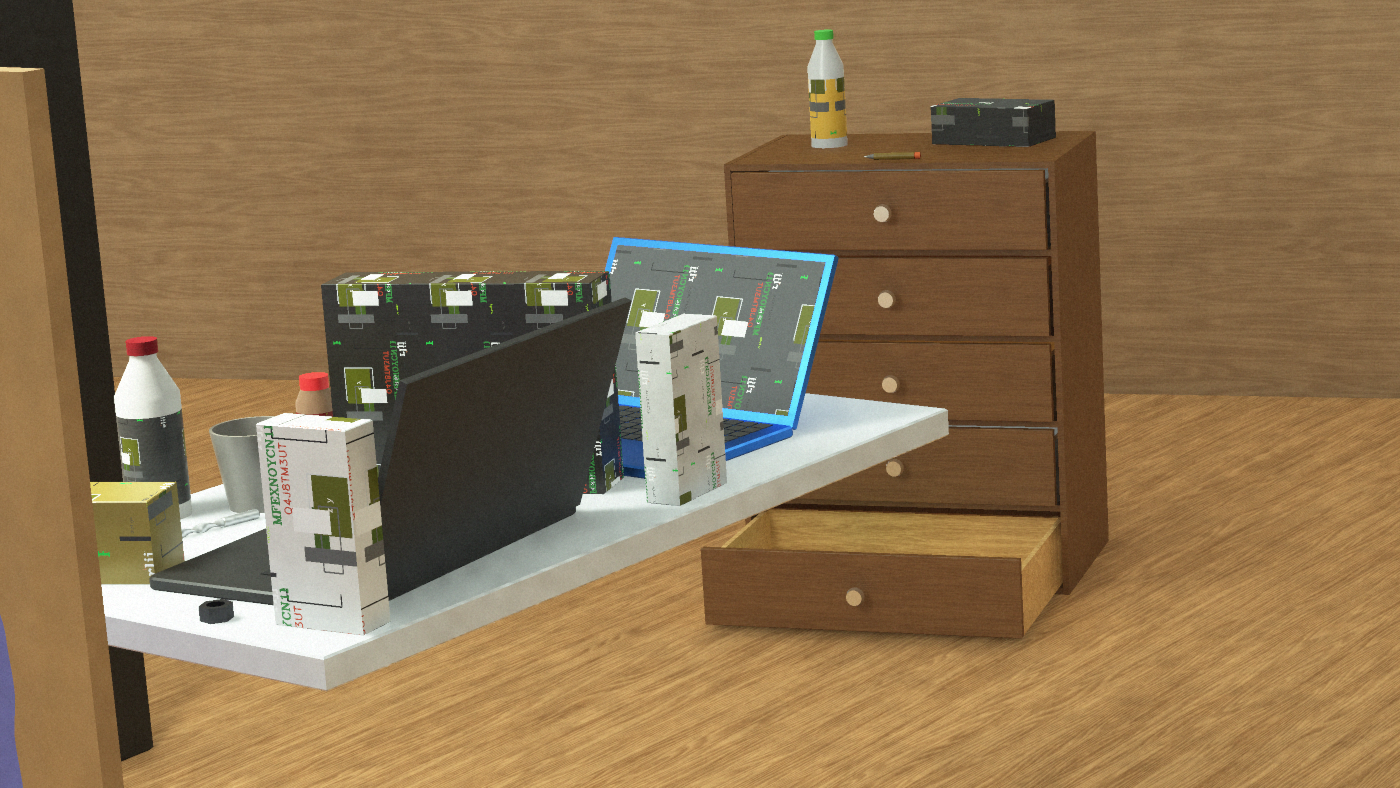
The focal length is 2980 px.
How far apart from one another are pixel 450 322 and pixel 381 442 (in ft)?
0.483

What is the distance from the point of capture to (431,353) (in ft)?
9.524

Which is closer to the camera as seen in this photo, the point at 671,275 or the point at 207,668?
the point at 671,275

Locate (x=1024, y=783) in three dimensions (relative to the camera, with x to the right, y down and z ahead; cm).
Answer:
(41.7, 50.0, 382.4)

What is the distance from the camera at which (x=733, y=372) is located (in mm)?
3125

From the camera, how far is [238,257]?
6.460 metres

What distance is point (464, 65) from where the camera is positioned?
6.180 m

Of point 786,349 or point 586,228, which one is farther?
point 586,228

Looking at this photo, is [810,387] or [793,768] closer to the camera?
[793,768]

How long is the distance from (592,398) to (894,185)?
1848 mm

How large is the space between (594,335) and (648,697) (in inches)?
63.73

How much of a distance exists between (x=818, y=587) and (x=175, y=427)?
1.744m

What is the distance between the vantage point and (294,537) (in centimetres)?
249.7

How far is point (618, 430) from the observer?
2925 millimetres

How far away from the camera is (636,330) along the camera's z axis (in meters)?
3.220

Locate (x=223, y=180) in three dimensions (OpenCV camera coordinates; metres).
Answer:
(-1.029, -0.461, 6.428)

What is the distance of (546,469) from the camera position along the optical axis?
2.734 metres

